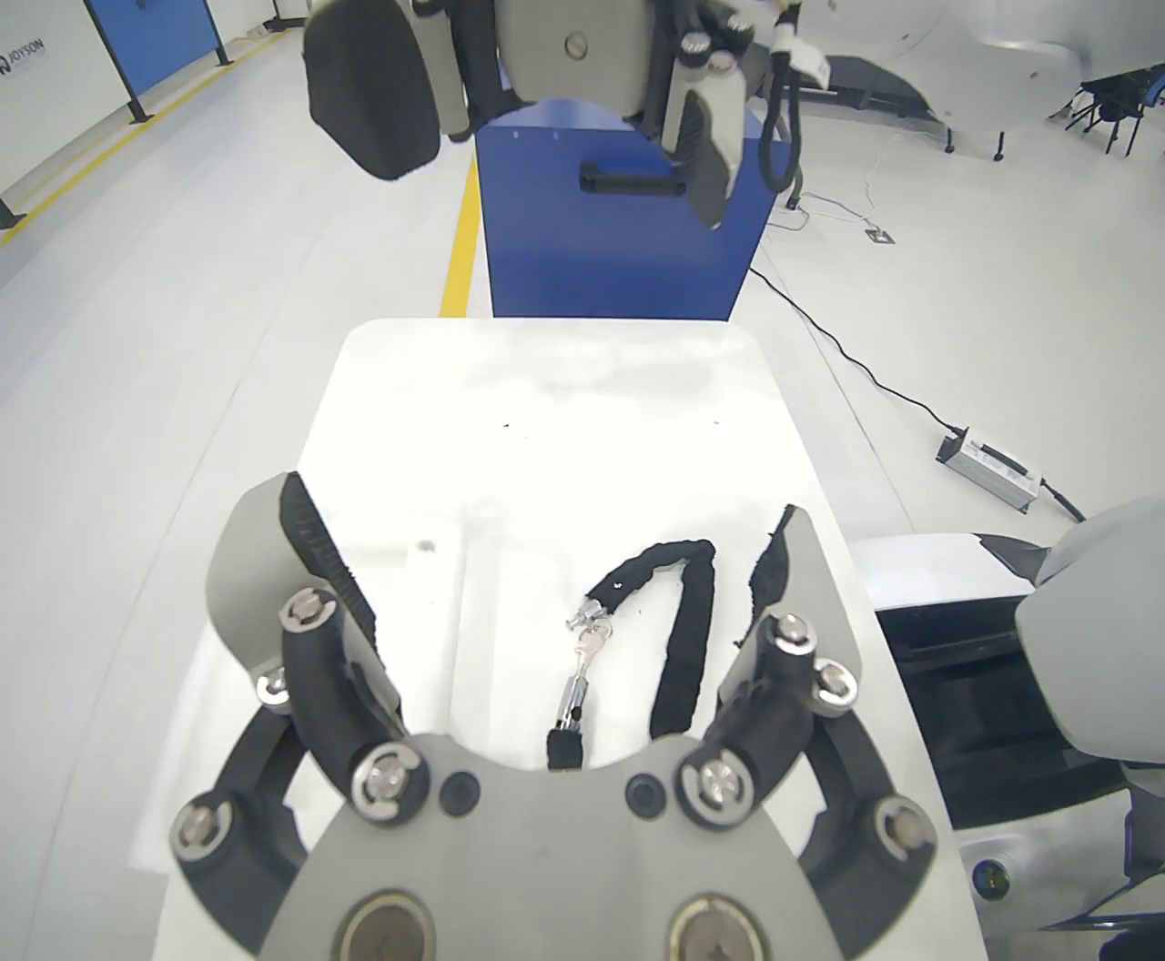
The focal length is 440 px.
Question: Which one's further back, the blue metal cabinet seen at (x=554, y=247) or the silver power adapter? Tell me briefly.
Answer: Farther: the silver power adapter

